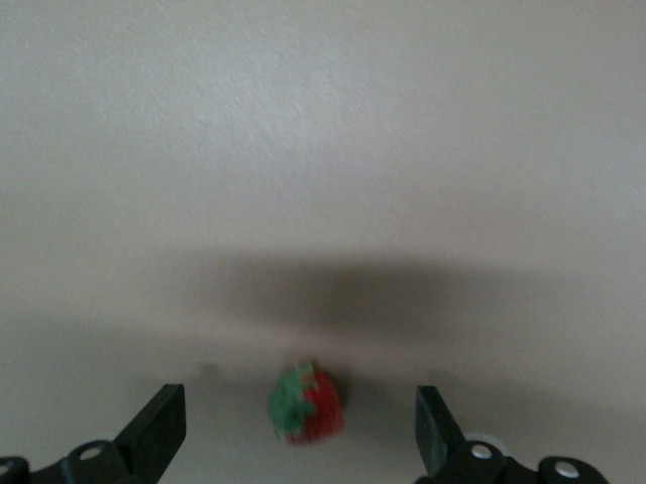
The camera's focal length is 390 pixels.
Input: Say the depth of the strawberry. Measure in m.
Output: 0.161
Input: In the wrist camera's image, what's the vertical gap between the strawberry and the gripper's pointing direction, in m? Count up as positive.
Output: -0.004
